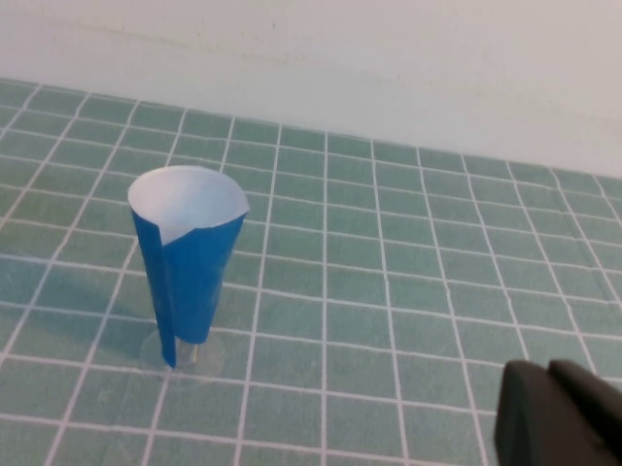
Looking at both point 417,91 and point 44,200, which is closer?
point 44,200

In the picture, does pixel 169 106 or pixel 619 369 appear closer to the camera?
pixel 619 369

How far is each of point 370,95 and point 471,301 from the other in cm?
23.0

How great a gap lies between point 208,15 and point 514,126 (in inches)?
12.05

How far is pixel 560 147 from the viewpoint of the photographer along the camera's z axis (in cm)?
58.8

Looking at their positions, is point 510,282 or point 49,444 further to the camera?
point 510,282

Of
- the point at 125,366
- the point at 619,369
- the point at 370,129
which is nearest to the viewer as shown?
the point at 125,366

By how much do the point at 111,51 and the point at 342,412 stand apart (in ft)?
1.269

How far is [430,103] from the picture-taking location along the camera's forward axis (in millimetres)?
561

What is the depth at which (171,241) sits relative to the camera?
0.879 ft

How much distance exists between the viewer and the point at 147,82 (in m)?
0.553

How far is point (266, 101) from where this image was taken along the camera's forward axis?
22.17 inches

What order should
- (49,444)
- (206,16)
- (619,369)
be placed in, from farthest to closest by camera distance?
(206,16)
(619,369)
(49,444)

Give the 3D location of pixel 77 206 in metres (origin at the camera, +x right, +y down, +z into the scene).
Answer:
(-0.166, -0.026, 0.434)

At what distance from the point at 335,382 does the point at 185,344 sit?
0.307 ft

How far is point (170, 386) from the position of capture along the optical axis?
13.16 inches

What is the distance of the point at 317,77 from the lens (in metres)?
0.545

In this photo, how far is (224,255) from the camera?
288mm

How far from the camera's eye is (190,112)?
56.1 cm

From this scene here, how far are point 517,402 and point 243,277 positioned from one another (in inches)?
12.46

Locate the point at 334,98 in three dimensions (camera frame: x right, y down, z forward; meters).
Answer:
(0.029, -0.136, 0.559)

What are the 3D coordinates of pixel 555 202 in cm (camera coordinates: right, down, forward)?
(23.4, -3.7, 55.1)

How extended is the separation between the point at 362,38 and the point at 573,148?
0.243m
